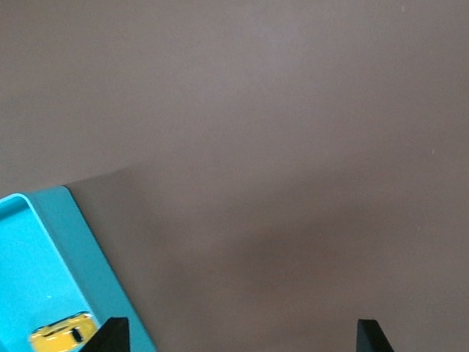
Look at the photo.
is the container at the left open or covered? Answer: it's open at the top, with no lid on it.
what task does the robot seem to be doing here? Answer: it might be picking something up from the bin or putting something in it, but the photo doesn't make that certain.
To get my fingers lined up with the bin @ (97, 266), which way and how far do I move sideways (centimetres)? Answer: Left: 23.3 cm.
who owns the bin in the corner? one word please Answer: unknown
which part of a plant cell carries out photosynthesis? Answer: the chloroplast
